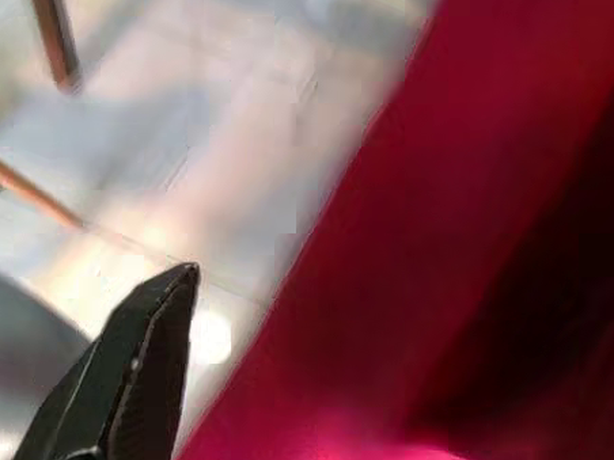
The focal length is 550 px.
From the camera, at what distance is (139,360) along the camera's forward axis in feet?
0.272

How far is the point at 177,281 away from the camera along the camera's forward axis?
4.13 inches

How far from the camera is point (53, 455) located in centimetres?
7.1

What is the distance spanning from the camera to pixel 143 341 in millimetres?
86

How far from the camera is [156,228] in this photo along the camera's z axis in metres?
0.981

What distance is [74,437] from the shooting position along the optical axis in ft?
0.236

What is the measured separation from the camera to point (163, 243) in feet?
3.181

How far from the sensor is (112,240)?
954 mm

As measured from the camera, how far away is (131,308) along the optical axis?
0.093m
